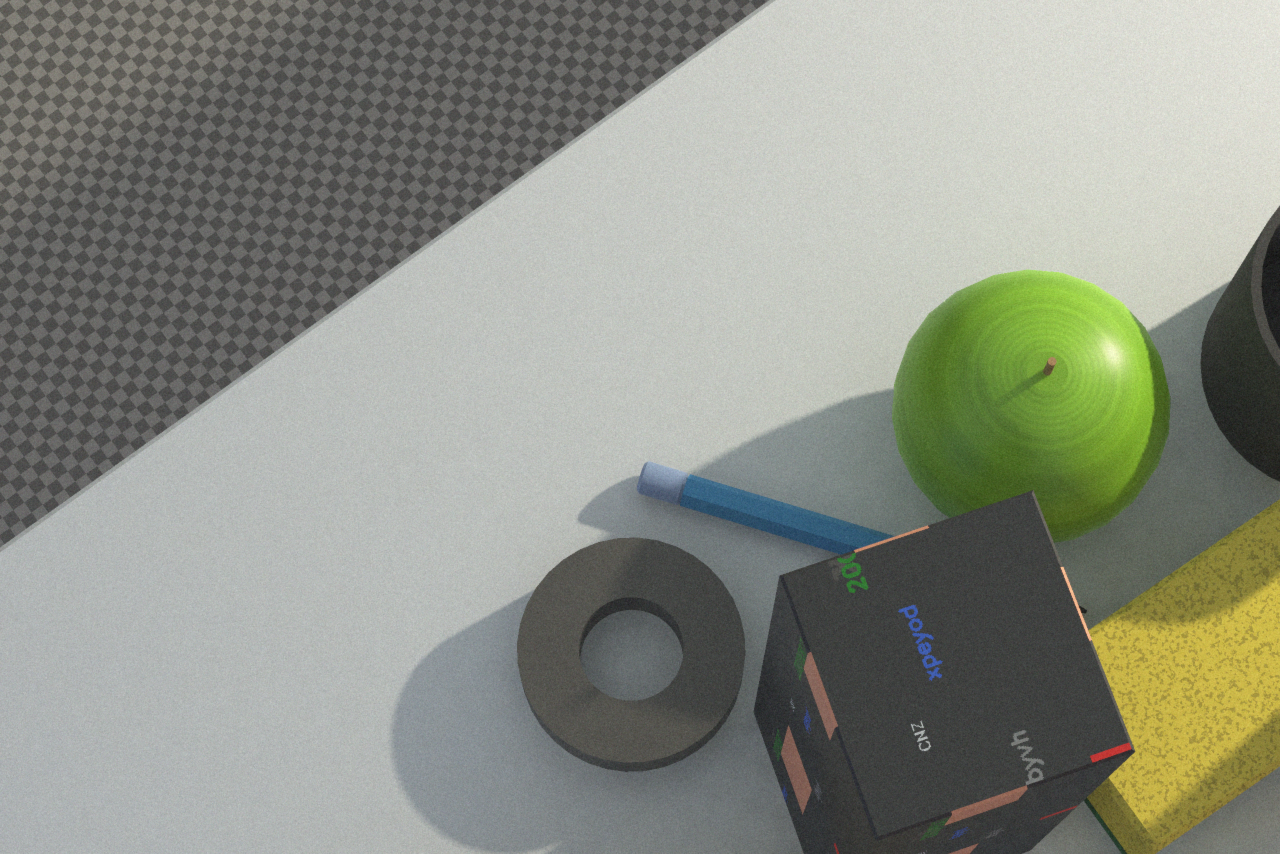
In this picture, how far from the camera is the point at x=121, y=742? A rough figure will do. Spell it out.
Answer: Thirty-four inches.
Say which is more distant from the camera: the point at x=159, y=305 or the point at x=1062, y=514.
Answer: The point at x=159, y=305.
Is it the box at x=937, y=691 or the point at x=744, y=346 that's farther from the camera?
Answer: The point at x=744, y=346.
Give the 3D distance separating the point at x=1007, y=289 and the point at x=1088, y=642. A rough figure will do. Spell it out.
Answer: Seven inches.
